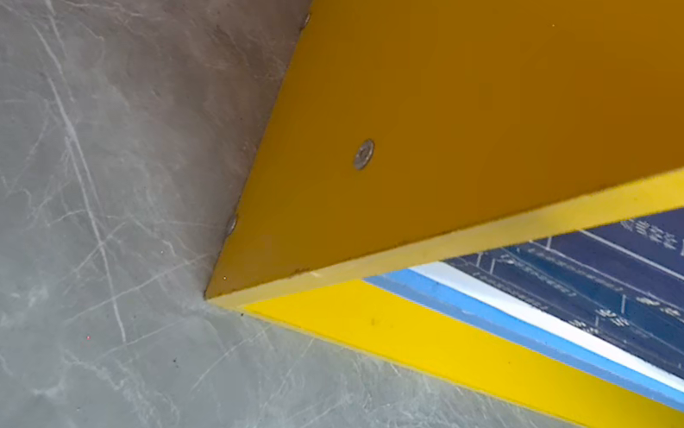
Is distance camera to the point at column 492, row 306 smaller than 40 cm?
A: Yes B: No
A
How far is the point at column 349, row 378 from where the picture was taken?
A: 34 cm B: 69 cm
A
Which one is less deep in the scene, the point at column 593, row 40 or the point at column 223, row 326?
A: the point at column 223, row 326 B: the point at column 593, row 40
B
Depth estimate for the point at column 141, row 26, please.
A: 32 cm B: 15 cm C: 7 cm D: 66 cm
A
